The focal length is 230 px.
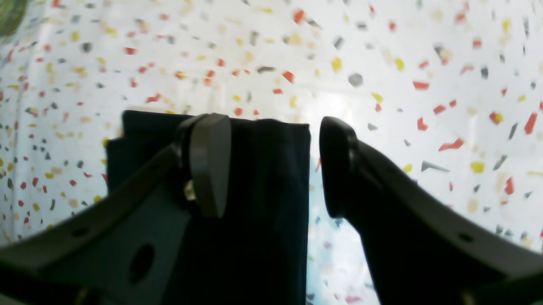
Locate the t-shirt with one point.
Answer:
(262, 203)

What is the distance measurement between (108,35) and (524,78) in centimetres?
41.7

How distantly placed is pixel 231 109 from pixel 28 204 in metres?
0.302

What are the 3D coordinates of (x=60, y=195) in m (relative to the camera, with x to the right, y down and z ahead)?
(-0.263, 0.054, 0.287)

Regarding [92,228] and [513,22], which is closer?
[92,228]

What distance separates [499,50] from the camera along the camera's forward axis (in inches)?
7.74

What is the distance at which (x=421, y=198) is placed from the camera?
64 mm

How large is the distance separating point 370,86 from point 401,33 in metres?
0.053

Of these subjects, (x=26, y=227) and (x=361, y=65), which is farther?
(x=26, y=227)

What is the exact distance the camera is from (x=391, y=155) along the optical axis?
8.51 inches

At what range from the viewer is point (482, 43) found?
0.651 ft

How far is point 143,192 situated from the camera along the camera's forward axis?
0.228 feet

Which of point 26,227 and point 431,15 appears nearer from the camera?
point 431,15

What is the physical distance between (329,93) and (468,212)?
6.51 inches

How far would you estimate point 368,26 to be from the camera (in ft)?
0.703

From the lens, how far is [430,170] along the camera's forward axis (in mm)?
211

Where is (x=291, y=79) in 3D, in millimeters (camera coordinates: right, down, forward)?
(20, -72, 229)

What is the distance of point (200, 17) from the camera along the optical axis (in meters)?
0.245
